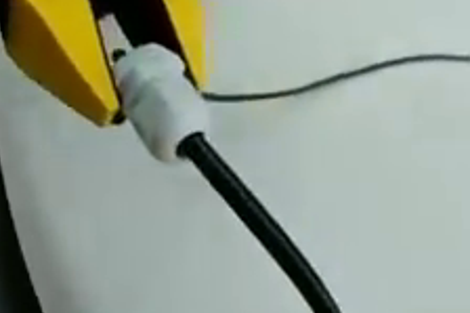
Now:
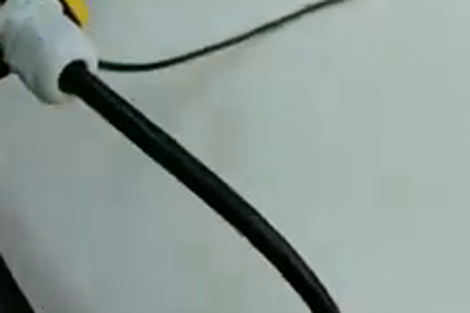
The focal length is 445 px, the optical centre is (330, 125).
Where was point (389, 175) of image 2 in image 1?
[395, 260]
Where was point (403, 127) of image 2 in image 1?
[419, 219]
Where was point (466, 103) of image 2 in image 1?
out of view
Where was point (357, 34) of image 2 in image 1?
[398, 120]
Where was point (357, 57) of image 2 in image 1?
[393, 142]
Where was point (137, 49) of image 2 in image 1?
hidden
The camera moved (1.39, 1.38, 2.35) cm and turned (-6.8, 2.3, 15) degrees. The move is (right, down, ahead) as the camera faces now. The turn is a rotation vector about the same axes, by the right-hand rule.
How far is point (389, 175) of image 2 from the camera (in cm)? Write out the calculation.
Match in image 1: (395, 260)
Lens distortion: too large to triangulate
Estimated depth ≈ 30.3 cm
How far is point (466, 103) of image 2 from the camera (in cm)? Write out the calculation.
Match in image 1: out of view, so can't triangulate
Estimated depth ≈ 35.2 cm
